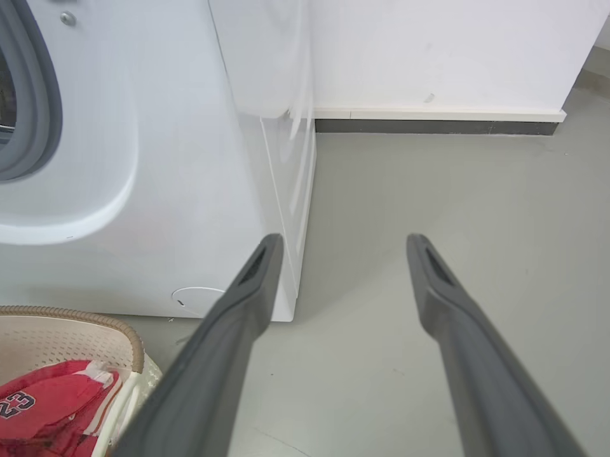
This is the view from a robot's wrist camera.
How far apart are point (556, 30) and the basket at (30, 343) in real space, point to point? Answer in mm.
approximately 1142mm
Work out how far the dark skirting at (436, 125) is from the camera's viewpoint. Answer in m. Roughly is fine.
approximately 0.83m
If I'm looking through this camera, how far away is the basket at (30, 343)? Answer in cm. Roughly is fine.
approximately 48cm
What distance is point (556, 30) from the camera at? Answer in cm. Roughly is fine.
approximately 62cm
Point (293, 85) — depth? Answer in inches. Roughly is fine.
approximately 18in
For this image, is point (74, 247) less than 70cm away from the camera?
yes
